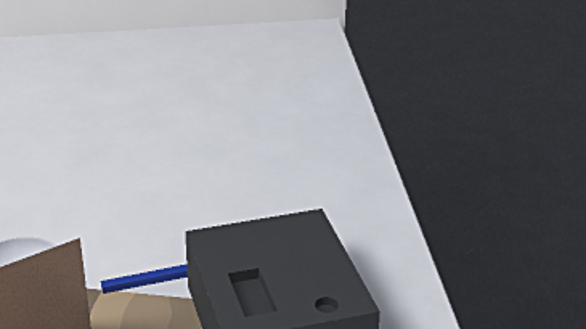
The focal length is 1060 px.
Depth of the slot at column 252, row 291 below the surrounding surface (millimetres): 14
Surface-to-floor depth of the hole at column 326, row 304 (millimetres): 10
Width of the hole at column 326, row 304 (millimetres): 24
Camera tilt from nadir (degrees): 56
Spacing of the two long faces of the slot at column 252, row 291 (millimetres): 33
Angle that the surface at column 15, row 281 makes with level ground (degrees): 90
